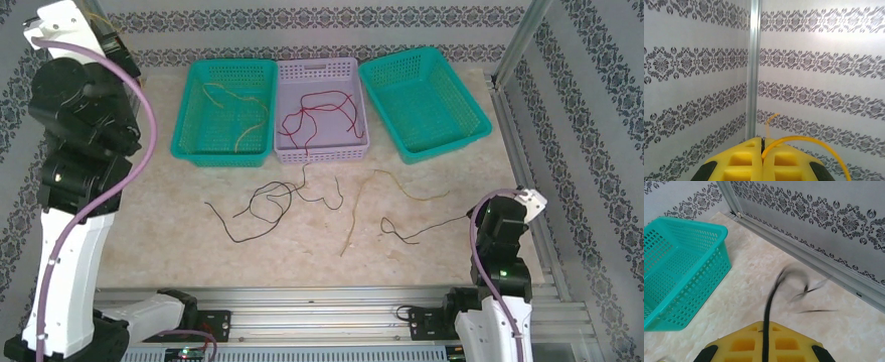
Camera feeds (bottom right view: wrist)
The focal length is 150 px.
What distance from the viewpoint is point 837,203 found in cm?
25.3

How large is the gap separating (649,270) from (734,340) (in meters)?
0.550

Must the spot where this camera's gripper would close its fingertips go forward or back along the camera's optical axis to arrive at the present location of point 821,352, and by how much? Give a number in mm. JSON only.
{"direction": "back", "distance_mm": 35}

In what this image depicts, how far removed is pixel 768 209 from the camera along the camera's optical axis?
0.448m

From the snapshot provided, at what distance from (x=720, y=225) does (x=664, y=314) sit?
20.3 centimetres

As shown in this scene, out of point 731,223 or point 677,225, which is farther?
point 731,223

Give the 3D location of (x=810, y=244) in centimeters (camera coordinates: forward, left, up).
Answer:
(39.6, -12.3, 7.6)

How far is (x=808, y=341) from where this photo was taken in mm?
67

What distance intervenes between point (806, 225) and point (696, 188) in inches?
16.21

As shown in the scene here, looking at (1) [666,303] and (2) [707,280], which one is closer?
(1) [666,303]

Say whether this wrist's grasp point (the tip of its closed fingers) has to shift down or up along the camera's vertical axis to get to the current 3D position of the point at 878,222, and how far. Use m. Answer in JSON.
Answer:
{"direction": "up", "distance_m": 0.111}

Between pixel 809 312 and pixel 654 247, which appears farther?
pixel 654 247

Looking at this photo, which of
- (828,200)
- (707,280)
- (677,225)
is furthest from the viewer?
(677,225)

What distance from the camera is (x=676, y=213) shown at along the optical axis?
515 mm

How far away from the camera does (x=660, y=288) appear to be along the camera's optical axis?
0.427m

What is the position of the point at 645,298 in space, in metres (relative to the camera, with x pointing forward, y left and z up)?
(0.414, 0.337, -0.072)

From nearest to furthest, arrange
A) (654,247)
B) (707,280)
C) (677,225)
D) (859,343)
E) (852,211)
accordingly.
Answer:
(859,343) < (852,211) < (707,280) < (677,225) < (654,247)

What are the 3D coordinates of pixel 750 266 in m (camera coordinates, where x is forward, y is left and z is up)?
(0.374, 0.037, 0.017)

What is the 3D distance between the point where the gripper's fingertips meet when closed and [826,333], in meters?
0.184

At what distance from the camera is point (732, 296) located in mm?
336

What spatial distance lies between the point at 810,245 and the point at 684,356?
15.15 inches

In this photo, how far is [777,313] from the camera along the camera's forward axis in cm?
28.1

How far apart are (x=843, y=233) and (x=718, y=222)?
442 mm

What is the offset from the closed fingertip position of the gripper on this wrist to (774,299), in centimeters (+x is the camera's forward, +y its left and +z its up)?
(20.8, -1.9, -1.7)

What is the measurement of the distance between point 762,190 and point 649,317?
38.6cm

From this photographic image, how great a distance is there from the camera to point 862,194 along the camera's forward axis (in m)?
0.213

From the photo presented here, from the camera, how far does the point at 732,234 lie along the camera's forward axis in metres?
0.482
